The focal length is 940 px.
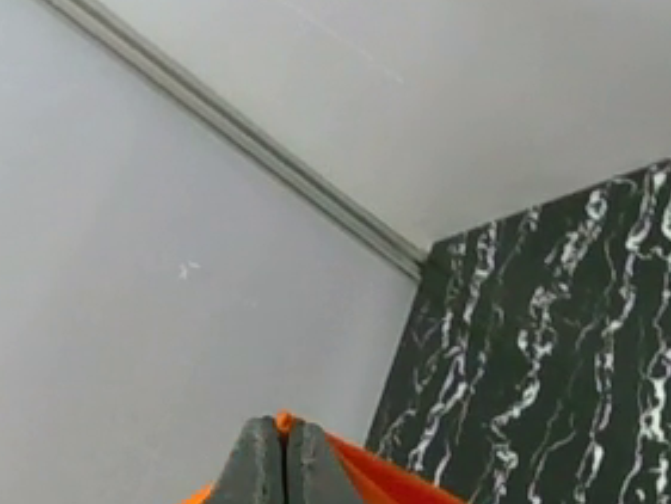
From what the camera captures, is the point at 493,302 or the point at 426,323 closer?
the point at 493,302

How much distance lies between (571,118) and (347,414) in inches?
17.55

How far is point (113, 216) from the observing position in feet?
3.385

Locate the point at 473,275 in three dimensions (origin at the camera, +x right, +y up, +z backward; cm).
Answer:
(16.5, -3.0, -113.0)

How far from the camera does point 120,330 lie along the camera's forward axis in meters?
1.005

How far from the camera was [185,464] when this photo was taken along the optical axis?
1013 millimetres

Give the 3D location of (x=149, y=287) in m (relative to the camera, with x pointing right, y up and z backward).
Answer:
(-0.208, -0.040, -1.037)

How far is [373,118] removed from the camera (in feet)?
3.513

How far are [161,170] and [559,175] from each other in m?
0.450

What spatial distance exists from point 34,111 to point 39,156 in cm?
5.1

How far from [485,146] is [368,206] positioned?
0.717 ft

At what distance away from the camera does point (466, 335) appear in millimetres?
1070

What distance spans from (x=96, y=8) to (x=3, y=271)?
0.316m

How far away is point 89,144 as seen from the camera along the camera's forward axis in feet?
3.399

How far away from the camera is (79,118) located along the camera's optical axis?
3.397 feet

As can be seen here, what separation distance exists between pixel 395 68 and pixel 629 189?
27.6 cm

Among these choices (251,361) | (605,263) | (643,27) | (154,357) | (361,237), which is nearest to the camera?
(643,27)

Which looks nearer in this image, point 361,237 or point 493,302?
point 493,302

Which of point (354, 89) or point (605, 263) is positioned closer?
point (605, 263)

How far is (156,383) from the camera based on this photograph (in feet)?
3.332

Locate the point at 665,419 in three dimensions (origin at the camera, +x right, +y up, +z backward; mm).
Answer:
(275, -140, -783)

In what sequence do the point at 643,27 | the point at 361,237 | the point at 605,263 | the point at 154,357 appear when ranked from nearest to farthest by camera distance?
1. the point at 643,27
2. the point at 605,263
3. the point at 154,357
4. the point at 361,237

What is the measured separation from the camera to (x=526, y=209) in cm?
112.4
